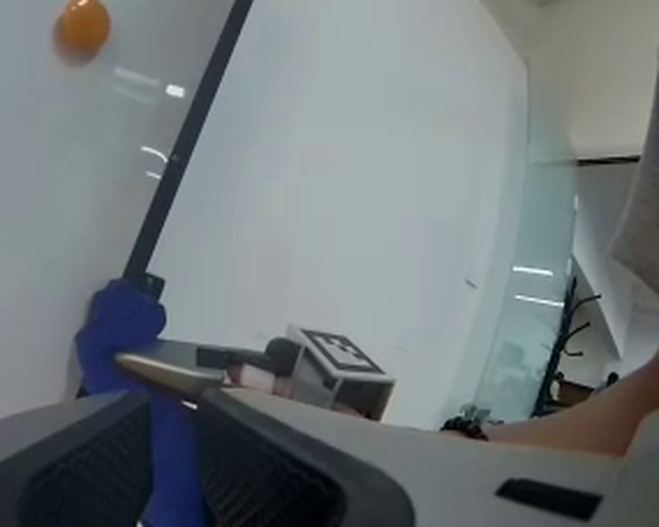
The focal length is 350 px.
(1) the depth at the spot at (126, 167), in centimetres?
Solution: 18.6 cm
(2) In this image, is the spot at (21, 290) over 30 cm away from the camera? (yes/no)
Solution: no
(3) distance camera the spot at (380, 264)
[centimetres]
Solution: 94.6 cm
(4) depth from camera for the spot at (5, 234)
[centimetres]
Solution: 12.1 cm
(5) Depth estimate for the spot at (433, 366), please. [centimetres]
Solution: 118.6 cm
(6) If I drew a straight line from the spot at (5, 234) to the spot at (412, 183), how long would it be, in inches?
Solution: 39.0 in
